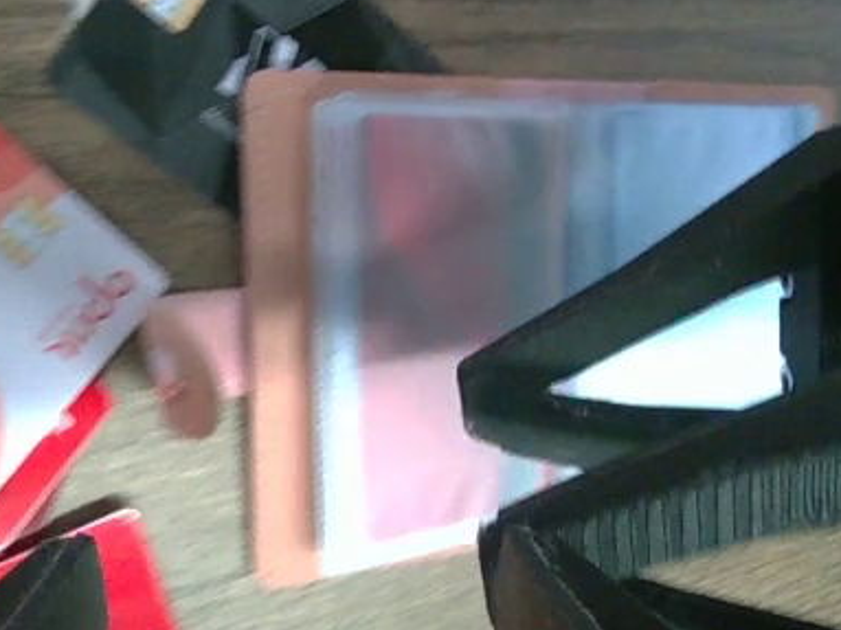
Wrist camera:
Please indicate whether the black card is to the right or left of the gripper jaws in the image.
left
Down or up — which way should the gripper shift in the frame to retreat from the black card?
down
